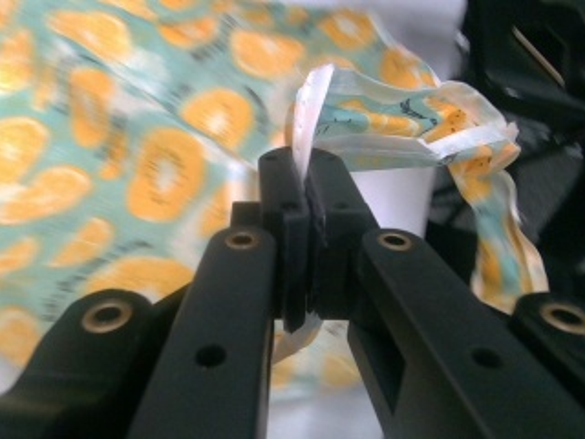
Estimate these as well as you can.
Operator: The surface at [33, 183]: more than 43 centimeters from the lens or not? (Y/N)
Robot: N
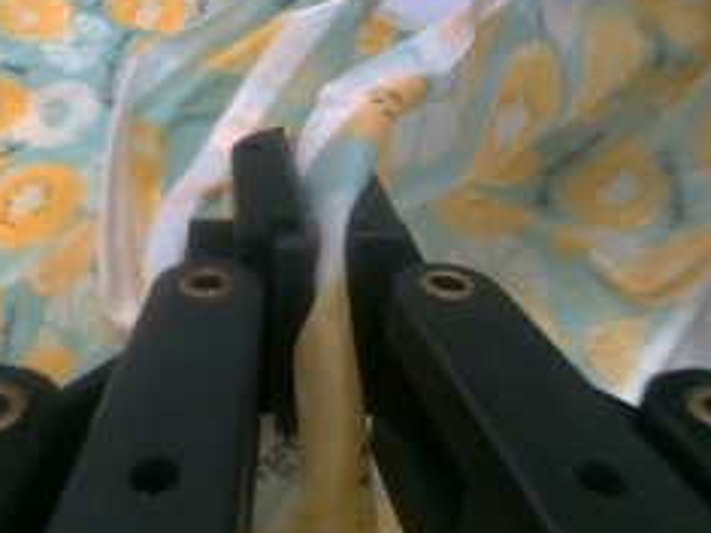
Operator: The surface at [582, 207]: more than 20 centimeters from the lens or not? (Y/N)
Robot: Y
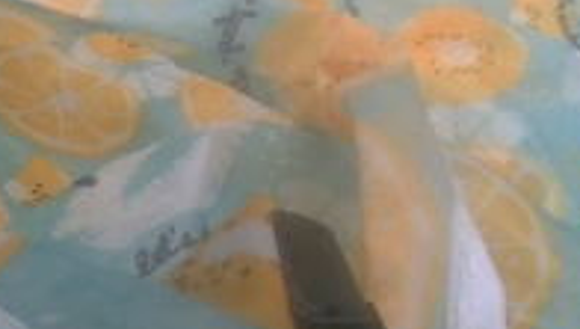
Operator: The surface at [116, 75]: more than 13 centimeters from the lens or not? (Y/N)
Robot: Y
